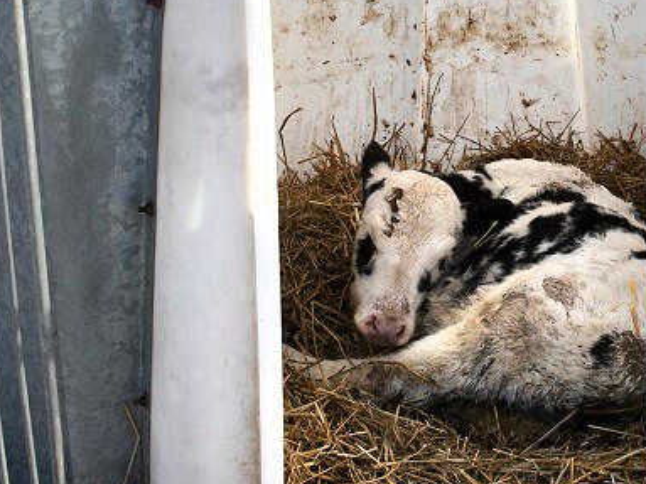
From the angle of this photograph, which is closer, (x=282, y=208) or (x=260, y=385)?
(x=260, y=385)

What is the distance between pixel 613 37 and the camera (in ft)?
19.7

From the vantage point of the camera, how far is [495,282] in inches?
190

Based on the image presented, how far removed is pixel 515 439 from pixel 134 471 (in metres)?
1.10

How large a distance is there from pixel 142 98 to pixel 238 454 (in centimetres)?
85

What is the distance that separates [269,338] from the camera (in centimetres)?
366

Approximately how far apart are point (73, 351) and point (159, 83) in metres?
0.66

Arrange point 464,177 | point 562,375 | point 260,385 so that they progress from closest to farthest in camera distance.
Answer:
point 260,385 < point 562,375 < point 464,177

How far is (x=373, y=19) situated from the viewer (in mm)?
6050

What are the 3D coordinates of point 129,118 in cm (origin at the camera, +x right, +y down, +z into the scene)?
(-43, -27, 361)

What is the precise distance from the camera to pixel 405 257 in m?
4.94

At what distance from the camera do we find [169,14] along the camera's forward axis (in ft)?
11.8

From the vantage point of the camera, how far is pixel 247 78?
11.6ft

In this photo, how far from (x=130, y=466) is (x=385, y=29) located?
2663 mm

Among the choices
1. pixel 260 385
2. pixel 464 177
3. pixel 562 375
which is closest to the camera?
pixel 260 385

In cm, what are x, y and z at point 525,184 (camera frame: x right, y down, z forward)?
(66, -19, 512)

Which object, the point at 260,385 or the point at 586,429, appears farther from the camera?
the point at 586,429

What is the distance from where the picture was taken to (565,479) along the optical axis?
3994 mm

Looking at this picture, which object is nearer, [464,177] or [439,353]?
[439,353]

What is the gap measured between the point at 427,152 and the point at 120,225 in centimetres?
256

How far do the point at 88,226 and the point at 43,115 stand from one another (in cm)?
27

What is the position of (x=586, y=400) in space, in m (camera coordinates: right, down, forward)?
(0.73, 0.44, 4.35)

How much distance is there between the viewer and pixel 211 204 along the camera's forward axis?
11.9 ft
